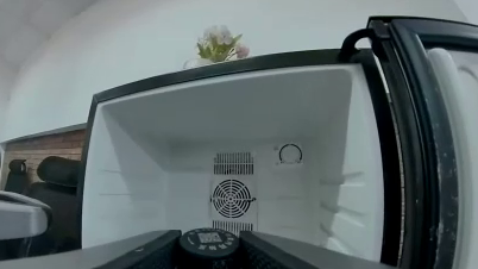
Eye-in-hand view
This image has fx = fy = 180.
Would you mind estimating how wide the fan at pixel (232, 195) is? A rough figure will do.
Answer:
8 cm
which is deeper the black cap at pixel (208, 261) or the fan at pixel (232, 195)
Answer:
The fan
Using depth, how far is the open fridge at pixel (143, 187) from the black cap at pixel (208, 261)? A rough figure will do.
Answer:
32 cm
